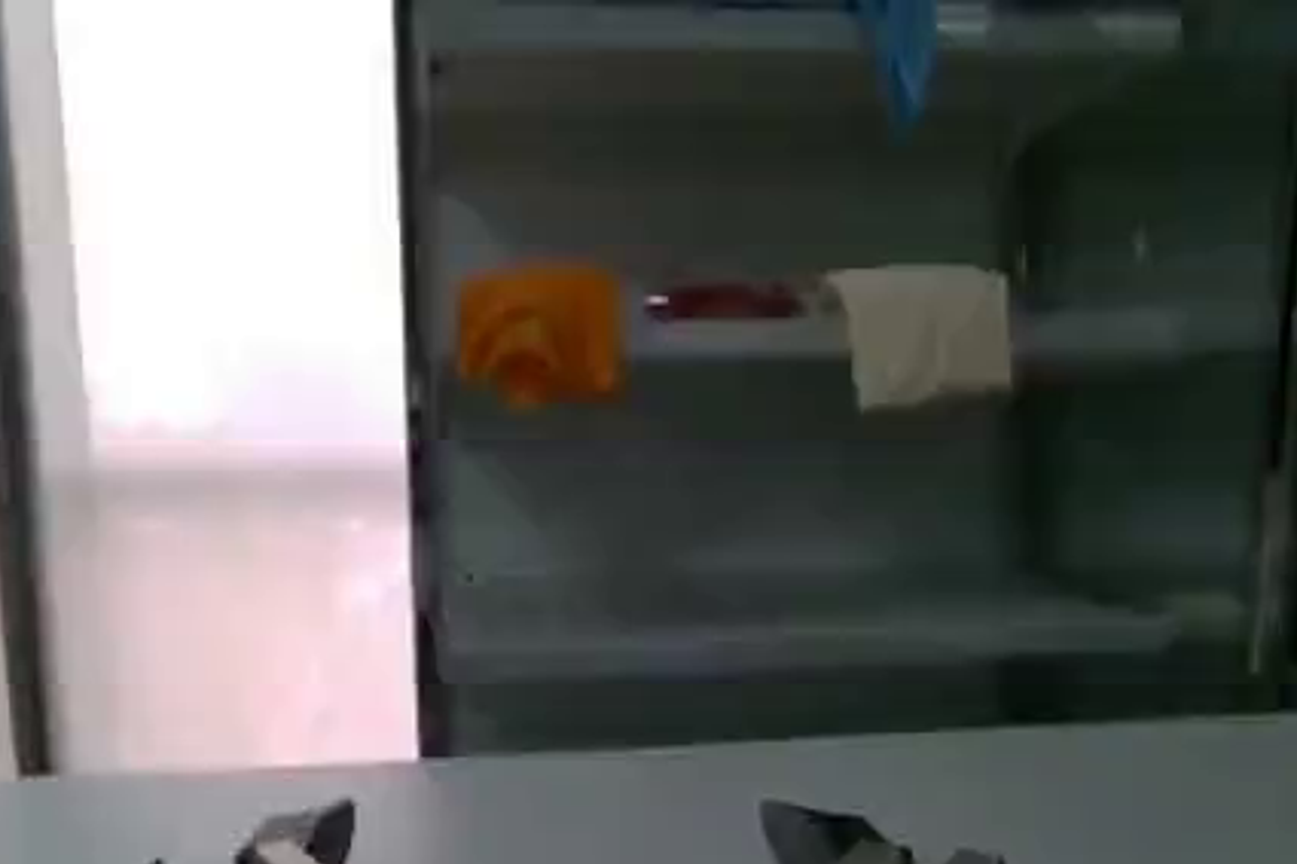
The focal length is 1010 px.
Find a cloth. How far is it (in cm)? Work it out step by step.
Location: (929, 319)
Opposite edges: (848, 341), (1009, 327)
Size in the image = √((1009 - 848)² + (341 - 327)²) = 162 px
Real size ≈ 19.5 cm
Depth = focal length · real size / size in the image = 1010 · 19.5 / 162 = 121.6 cm
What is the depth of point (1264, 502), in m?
1.12
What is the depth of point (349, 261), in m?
1.66
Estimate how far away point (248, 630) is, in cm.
174.9
